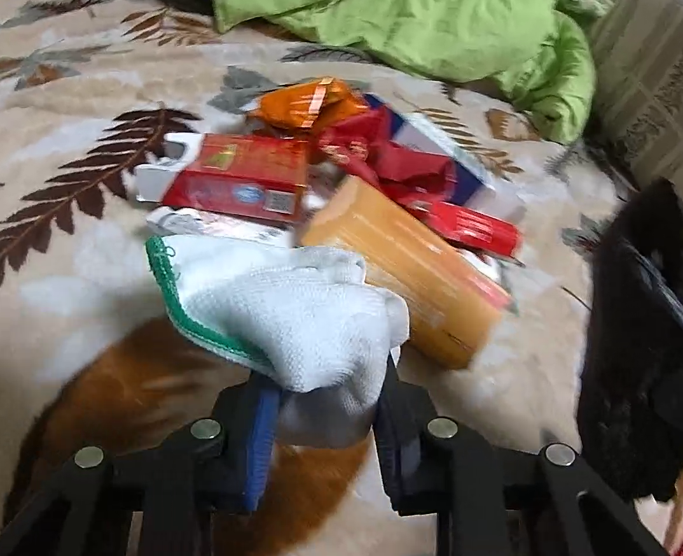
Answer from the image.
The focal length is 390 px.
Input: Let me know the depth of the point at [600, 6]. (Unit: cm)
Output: 57.9 cm
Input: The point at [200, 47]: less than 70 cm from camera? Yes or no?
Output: yes
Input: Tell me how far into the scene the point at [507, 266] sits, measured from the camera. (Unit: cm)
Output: 28.1 cm
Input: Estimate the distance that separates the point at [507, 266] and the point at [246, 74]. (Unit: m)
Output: 0.284 m
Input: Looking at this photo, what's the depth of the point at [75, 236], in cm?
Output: 16.2 cm
